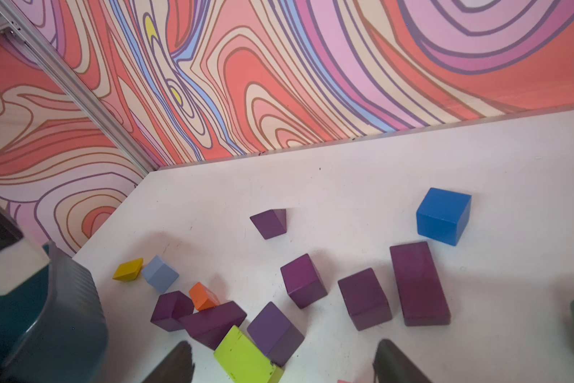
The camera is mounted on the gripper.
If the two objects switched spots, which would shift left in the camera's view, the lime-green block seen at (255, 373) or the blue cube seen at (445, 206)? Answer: The blue cube.
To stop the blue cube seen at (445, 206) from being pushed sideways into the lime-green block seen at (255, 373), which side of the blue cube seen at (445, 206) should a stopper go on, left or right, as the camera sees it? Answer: Left.
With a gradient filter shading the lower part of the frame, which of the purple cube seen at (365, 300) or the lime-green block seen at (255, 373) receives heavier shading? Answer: The lime-green block.
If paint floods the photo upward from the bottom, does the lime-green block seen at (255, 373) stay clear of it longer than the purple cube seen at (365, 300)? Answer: No.
